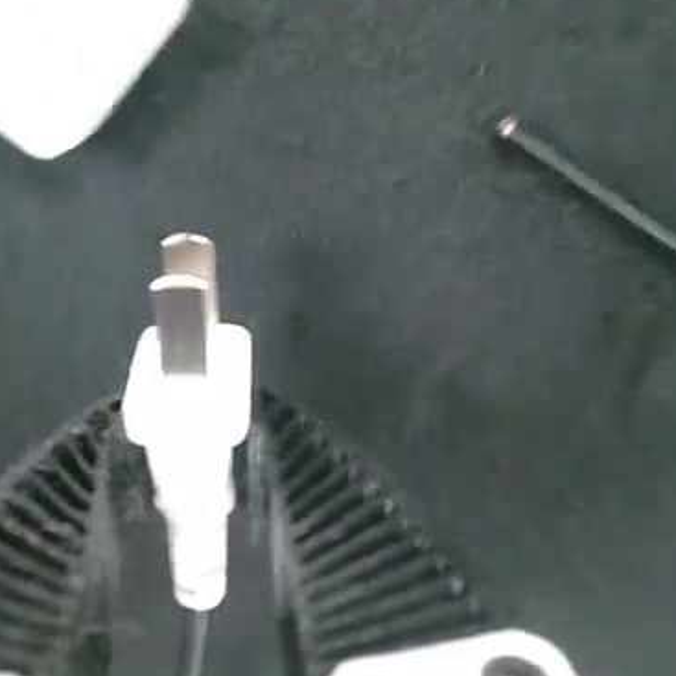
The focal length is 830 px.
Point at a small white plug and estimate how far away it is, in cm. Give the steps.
Position in the image: (188, 393)
Edges: (124, 418), (249, 426)
Span in the image = √((249 − 124)² + (426 − 418)²) = 125 px
Real span ≈ 1.8 cm
Distance from the camera = focal length × real span ÷ span in the image = 830 × 1.8 ÷ 125 = 12.0 cm
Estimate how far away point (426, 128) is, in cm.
13.7
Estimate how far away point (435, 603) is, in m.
0.087
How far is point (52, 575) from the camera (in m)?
0.090
